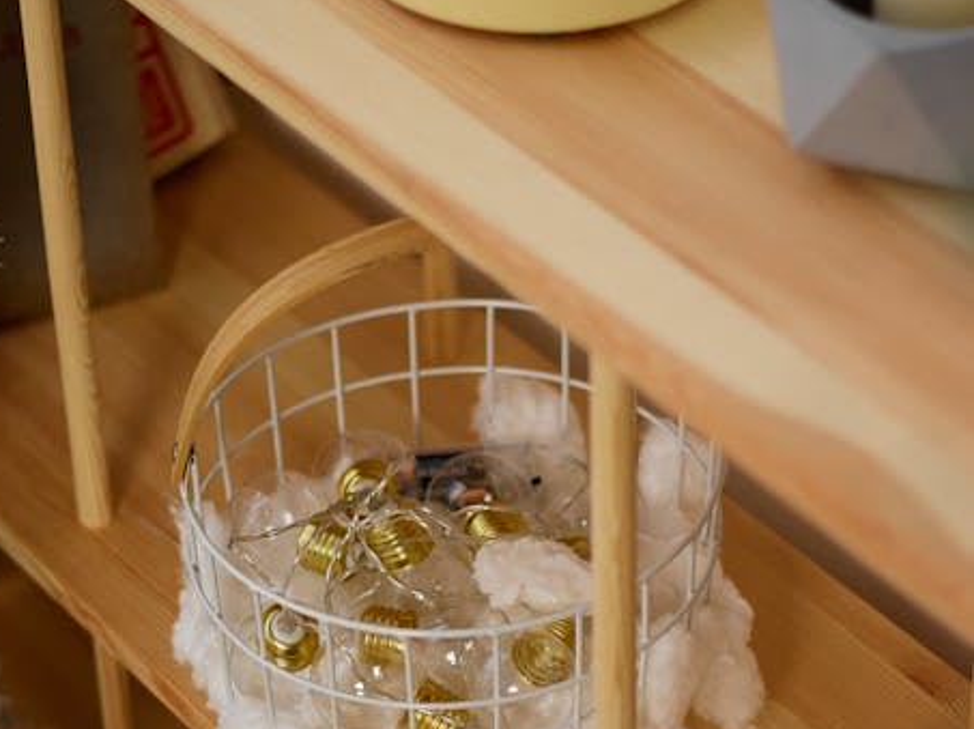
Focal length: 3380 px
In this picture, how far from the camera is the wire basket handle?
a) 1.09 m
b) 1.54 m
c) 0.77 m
b
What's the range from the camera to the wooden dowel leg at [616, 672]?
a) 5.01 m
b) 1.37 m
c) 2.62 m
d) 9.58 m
b
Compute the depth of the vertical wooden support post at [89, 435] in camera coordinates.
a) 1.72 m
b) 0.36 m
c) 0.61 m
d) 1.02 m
a
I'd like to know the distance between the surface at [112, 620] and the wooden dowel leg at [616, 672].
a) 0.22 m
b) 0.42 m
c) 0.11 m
b
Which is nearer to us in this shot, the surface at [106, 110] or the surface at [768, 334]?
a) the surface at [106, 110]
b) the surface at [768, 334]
b
